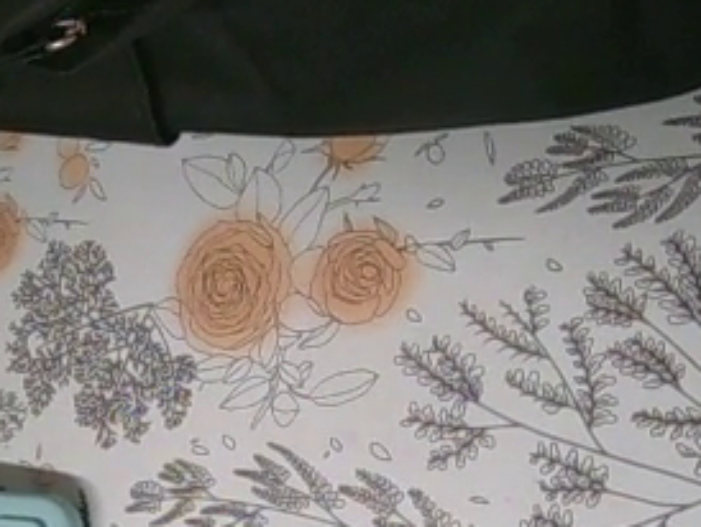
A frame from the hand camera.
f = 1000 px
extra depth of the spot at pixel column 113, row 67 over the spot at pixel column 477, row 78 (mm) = 44
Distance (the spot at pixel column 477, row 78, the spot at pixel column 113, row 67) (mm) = 106
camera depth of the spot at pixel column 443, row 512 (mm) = 254
